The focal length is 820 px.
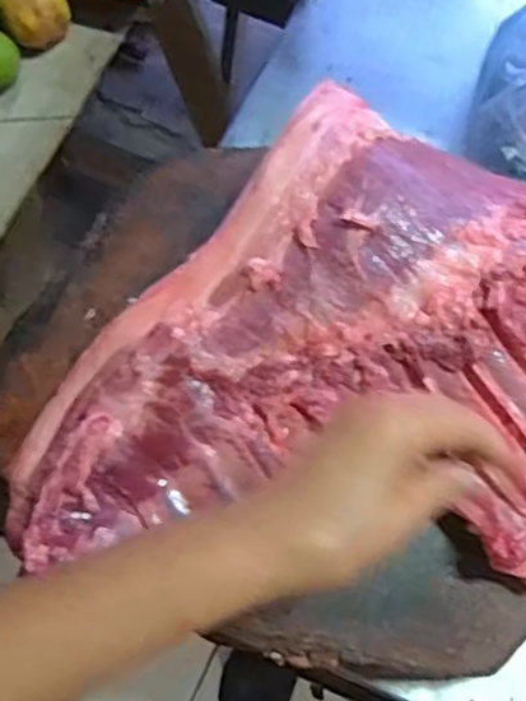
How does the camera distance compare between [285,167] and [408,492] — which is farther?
[285,167]

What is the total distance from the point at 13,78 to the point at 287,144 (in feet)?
0.705

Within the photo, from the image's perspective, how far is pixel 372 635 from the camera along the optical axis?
54.9 cm

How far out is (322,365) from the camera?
532 mm

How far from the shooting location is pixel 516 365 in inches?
19.81

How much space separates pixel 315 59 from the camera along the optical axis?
767 millimetres

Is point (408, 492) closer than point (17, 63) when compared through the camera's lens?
Yes

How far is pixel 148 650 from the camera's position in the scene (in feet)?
1.167

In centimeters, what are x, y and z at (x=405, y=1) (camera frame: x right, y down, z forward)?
(13.6, -33.0, 77.6)

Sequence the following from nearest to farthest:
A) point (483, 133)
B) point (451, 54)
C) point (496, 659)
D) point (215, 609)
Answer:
point (215, 609), point (496, 659), point (483, 133), point (451, 54)

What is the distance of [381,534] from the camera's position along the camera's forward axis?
0.359 m

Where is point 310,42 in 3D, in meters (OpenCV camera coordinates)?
(0.046, -0.285, 0.770)

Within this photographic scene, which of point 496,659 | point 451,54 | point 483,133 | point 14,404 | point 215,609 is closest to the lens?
point 215,609

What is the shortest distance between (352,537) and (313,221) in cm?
24.3

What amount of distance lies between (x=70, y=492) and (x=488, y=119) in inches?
17.25

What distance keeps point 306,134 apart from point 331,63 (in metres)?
0.252

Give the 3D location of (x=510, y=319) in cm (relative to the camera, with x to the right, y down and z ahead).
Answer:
(15.5, -2.0, 49.9)

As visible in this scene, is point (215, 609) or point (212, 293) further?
point (212, 293)

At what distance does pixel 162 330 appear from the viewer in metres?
0.541

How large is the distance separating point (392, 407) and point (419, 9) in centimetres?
54.6

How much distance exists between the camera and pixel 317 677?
1245 millimetres

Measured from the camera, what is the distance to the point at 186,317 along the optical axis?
54.3cm

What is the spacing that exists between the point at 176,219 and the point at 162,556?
33.0 centimetres
